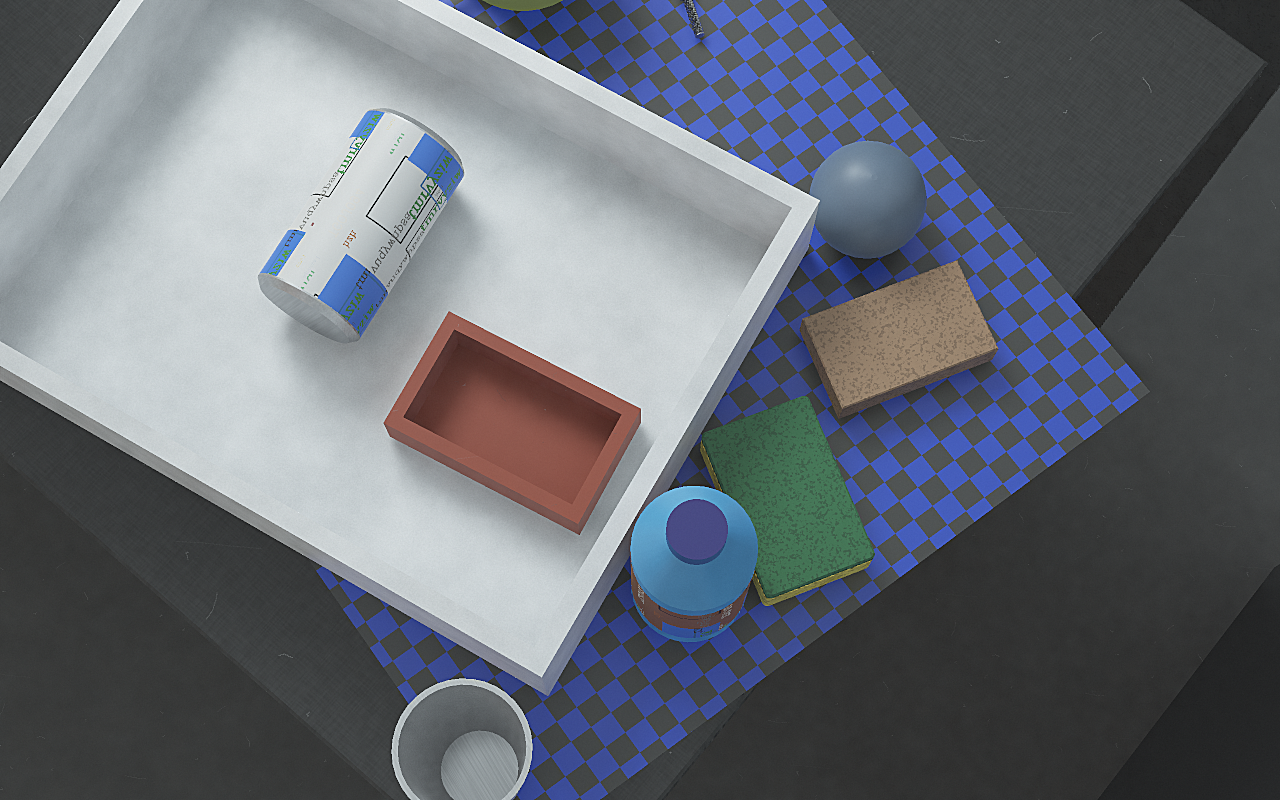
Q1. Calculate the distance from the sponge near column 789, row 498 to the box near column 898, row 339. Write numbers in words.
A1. eleven centimetres

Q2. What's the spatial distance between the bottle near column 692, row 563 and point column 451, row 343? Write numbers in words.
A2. twenty-three centimetres

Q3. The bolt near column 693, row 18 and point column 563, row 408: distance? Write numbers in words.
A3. twenty-six centimetres

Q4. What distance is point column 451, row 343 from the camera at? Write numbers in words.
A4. one hundred nine centimetres

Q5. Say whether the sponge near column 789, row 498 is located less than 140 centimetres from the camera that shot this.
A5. yes

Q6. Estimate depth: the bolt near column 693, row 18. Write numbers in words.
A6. one hundred sixteen centimetres

